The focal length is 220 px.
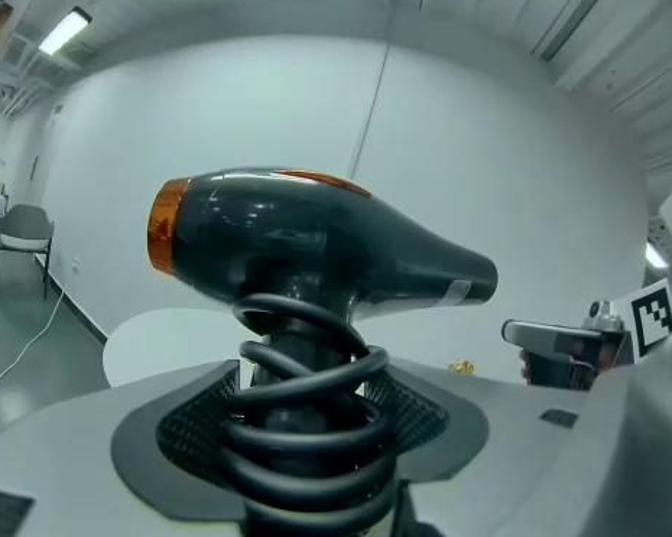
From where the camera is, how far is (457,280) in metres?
0.14

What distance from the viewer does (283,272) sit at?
0.10 meters

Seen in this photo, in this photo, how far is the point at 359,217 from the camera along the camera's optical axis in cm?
10.3

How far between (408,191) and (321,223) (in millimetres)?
830

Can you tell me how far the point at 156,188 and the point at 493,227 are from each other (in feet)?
5.32

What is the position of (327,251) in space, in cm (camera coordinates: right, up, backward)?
(-0.4, 0.7, -9.8)

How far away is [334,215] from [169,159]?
4.220 feet

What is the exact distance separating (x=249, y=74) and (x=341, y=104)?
0.54 metres

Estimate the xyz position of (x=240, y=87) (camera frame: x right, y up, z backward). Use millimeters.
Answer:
(-454, 923, -829)

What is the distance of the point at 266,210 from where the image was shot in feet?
0.29

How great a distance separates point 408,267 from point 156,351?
0.62m

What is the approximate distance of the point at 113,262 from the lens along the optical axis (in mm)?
928

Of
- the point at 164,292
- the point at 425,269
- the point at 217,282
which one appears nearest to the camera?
the point at 217,282

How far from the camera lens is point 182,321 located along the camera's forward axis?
602mm

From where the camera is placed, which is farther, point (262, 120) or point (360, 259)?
point (262, 120)

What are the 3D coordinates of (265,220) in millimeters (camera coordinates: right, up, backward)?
(-30, 21, -88)

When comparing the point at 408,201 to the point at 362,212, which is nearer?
the point at 362,212

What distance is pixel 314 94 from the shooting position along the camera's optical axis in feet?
2.67

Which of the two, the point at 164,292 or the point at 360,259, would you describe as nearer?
the point at 360,259

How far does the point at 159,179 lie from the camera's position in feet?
2.89

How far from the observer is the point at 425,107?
799mm

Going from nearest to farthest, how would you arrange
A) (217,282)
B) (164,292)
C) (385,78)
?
(217,282) < (385,78) < (164,292)

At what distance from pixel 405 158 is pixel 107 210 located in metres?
1.73
